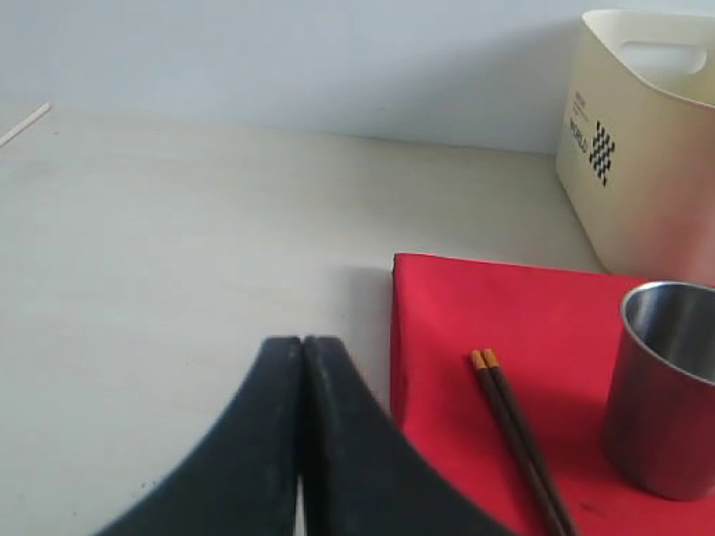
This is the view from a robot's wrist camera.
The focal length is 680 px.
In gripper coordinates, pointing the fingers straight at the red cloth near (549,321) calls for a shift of 0.155 m right and 0.151 m down.
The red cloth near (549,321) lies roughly 0.355 m from the fingertips.
